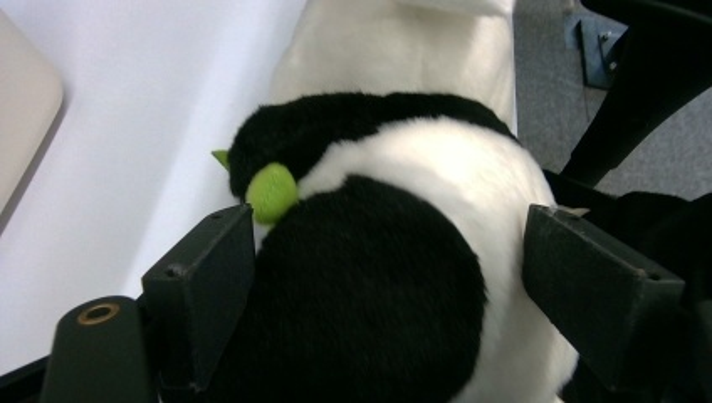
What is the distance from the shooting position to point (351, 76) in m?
0.154

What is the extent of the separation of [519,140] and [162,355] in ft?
3.823

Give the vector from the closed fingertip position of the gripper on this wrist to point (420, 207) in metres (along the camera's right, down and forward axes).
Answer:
(0.011, -0.006, 0.002)

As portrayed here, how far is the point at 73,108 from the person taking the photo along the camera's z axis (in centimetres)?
25.6

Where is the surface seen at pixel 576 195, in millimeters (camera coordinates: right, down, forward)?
(280, -8, 461)

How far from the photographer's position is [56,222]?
0.737 feet

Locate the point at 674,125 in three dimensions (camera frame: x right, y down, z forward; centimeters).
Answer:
(100.6, -24.3, 114.4)

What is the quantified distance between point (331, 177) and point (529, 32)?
1.399 metres

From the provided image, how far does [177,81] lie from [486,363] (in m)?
0.276

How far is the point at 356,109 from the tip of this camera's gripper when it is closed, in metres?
0.047

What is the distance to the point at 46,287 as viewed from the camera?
8.27 inches

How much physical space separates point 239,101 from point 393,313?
0.714ft

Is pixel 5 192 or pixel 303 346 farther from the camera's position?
pixel 5 192

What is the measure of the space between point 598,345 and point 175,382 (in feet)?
0.268

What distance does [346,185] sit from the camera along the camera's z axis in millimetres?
122

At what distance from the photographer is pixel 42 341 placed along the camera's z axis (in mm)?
199

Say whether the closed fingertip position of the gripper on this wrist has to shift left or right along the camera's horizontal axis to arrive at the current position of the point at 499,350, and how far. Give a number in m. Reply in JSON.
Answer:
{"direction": "right", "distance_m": 0.028}

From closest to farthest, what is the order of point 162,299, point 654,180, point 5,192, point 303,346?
point 162,299 → point 303,346 → point 5,192 → point 654,180

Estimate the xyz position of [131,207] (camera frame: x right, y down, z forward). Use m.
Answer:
(-0.143, 0.004, 0.231)

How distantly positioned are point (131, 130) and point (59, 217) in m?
0.072

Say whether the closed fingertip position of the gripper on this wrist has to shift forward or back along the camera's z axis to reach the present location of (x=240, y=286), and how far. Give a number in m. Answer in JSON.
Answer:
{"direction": "back", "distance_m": 0.027}

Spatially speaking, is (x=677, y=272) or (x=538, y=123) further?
(x=538, y=123)

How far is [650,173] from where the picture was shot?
3.521 feet

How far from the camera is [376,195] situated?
119 millimetres

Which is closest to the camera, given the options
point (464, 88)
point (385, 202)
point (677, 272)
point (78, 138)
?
point (385, 202)

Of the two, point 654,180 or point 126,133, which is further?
point 654,180

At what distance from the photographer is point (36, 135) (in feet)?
0.763
